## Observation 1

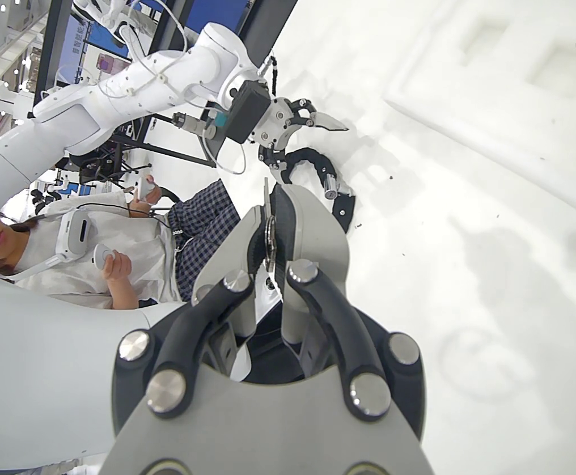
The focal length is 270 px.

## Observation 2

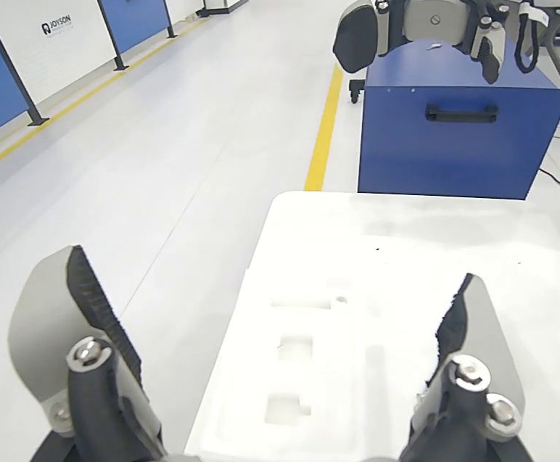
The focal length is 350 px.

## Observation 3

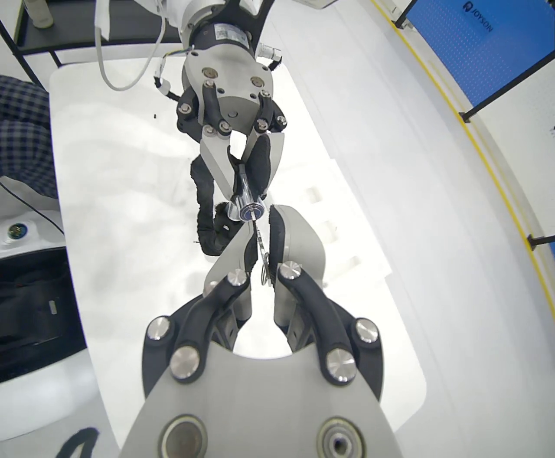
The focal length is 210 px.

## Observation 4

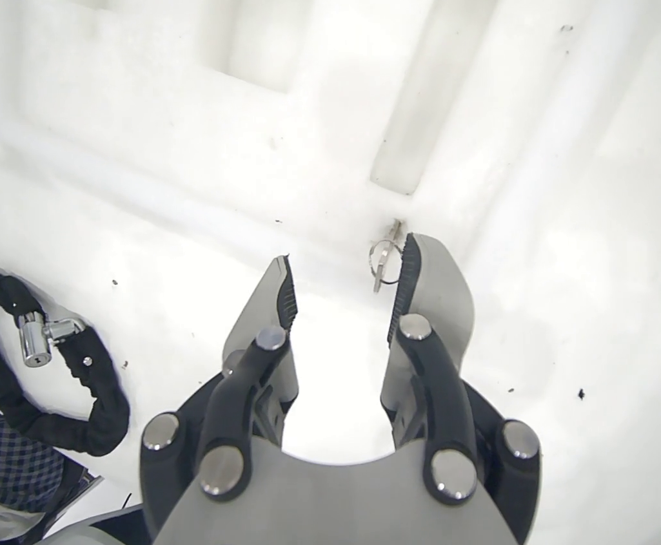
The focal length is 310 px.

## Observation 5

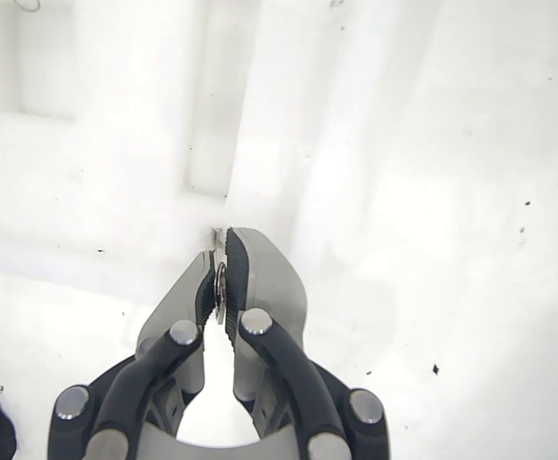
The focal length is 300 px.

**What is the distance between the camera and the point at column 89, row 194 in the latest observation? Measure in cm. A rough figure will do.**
Close to 15 cm.

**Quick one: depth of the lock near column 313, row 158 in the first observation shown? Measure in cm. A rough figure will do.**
Around 46 cm.

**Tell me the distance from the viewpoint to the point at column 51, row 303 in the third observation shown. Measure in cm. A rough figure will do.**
That's 56 cm.

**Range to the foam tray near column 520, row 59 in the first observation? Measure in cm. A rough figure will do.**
Roughly 25 cm.

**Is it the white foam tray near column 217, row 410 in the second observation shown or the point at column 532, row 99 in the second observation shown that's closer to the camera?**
The white foam tray near column 217, row 410 in the second observation shown, by the look of it.

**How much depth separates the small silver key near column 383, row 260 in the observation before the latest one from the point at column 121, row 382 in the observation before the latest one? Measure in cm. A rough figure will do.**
Just about 15 cm.

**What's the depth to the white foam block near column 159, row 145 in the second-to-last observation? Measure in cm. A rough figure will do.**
Around 17 cm.

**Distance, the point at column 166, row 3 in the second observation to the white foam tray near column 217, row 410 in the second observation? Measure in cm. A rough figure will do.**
Roughly 568 cm in a straight line.

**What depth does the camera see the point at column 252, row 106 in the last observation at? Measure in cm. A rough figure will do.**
14 cm or so.

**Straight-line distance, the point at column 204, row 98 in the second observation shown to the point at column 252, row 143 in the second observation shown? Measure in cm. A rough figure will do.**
Around 103 cm.

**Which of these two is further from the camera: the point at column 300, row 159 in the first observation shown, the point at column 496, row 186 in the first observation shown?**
Farther: the point at column 300, row 159 in the first observation shown

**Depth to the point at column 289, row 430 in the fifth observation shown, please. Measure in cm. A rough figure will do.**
Close to 6 cm.

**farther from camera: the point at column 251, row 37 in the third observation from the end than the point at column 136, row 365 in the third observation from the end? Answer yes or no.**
no

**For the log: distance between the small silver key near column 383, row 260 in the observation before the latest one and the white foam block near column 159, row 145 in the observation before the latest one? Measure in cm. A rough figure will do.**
Best guess: 14 cm.

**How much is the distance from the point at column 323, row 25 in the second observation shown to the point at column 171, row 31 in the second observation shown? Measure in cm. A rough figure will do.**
They're about 215 cm apart.

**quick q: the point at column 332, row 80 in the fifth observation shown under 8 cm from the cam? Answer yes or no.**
no

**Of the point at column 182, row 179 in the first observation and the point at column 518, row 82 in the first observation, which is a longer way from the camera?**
That would be the point at column 182, row 179 in the first observation.

